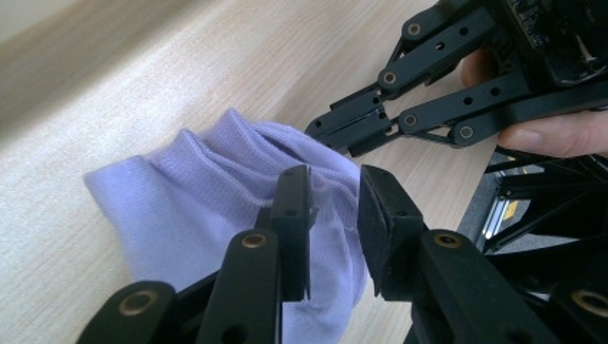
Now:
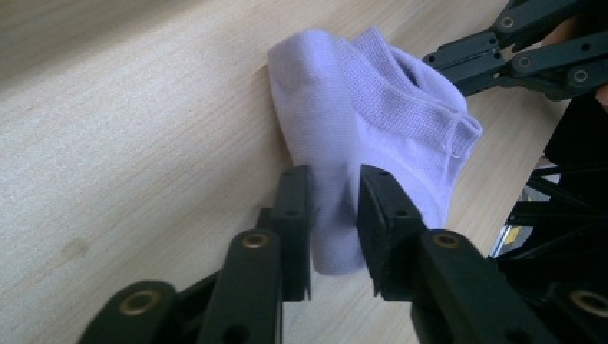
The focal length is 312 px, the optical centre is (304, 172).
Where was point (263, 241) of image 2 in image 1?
on the gripper
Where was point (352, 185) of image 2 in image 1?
hidden
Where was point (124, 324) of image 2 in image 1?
on the gripper
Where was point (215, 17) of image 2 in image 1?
[69, 131]
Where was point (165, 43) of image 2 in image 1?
[10, 175]
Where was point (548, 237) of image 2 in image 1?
[546, 208]
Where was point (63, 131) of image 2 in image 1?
out of view
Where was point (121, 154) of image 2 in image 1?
out of view
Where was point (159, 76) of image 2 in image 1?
[7, 212]
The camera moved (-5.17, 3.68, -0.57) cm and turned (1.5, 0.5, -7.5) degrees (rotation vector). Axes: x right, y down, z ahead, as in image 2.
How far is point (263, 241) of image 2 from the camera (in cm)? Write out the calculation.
Same point in image 1: it moves with the camera, so can't triangulate
Depth by eye ≈ 6.9 cm
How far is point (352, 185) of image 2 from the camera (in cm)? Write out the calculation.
Same point in image 1: hidden, so can't triangulate
Depth by eye ≈ 9.7 cm
